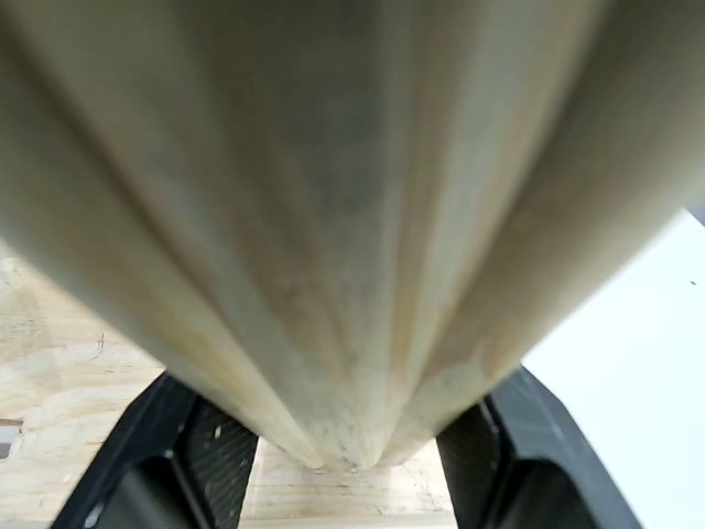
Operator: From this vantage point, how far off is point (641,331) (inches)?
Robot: 7.6 inches
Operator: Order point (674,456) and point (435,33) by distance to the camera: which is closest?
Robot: point (435,33)
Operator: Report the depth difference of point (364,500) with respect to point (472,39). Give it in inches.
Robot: 2.7 inches
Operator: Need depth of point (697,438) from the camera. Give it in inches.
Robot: 6.2 inches
